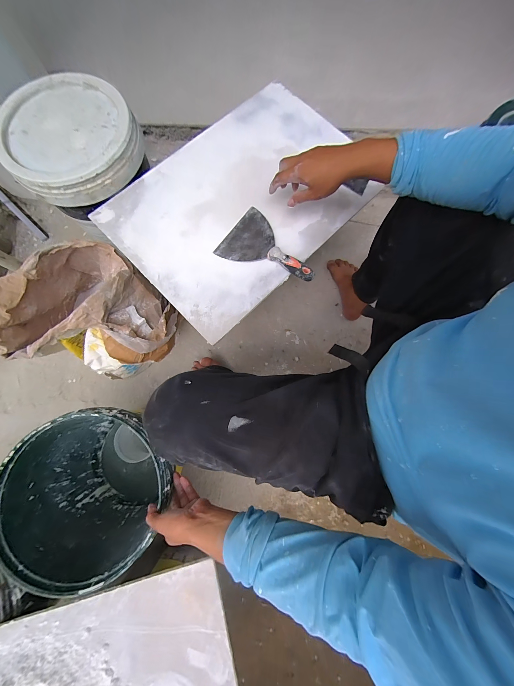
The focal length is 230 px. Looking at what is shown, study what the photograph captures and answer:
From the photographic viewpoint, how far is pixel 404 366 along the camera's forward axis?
0.292 metres

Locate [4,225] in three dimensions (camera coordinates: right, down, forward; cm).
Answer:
(-93.6, -43.3, 86.4)

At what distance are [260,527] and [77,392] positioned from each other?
2.514 ft

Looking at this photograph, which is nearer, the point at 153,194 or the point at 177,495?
the point at 177,495

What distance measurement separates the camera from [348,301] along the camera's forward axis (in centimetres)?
77.7

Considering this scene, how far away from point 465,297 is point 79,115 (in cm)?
90.7

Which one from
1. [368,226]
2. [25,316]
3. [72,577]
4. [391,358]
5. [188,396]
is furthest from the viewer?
[368,226]

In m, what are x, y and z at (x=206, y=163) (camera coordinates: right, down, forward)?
(-0.122, -0.433, 0.562)

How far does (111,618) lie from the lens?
1.274 ft

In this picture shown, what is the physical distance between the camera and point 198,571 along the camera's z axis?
1.315ft

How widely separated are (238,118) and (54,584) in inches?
41.62

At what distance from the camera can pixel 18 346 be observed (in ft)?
1.673

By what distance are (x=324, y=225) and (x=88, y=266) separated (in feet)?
2.109

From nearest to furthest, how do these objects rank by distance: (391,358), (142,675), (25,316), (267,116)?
(391,358)
(142,675)
(25,316)
(267,116)

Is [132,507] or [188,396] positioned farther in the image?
[132,507]

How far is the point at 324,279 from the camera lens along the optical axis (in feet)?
2.880

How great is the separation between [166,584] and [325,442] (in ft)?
1.256

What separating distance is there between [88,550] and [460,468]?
0.700 metres

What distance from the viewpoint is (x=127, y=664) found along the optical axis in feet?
1.225

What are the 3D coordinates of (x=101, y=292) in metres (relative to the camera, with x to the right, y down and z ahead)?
(-0.319, -0.103, 0.475)

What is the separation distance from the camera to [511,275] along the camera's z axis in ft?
1.211

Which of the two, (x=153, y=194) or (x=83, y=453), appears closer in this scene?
(x=153, y=194)

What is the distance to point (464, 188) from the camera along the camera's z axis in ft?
1.126
